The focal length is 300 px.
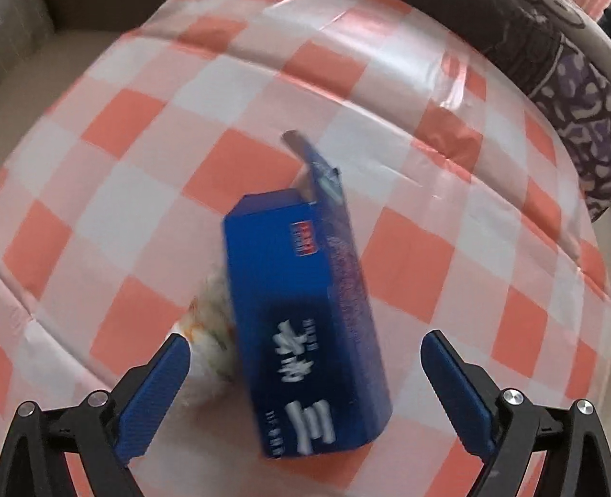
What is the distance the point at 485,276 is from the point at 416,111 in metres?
0.134

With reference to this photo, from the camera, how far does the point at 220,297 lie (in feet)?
0.425

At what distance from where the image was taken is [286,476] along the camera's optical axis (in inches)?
4.97

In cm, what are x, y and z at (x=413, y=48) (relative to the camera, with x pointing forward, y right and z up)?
(23.0, 10.7, 19.9)

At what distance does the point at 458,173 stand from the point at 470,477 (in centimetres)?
22.4

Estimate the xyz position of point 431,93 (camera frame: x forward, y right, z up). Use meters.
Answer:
(0.209, 0.106, 0.132)

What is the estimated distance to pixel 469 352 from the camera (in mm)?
159

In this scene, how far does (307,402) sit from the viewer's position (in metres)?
0.100

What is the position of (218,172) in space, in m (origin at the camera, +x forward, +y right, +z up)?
(0.171, -0.053, 0.047)

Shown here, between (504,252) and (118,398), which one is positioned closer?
(118,398)

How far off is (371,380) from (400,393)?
50 millimetres

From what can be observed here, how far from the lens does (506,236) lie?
18.7cm

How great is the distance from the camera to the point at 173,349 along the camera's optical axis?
0.313ft

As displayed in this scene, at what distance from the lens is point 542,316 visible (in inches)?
6.85

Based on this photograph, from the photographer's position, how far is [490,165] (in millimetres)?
200

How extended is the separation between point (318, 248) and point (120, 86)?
21.8 cm

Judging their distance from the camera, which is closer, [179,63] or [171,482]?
[171,482]

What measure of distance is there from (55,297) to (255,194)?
145 mm

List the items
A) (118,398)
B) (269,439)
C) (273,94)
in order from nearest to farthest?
(118,398)
(269,439)
(273,94)

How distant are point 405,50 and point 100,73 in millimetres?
287

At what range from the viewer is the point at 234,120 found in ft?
0.598

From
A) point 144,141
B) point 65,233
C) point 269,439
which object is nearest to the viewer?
point 269,439

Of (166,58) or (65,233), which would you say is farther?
(166,58)
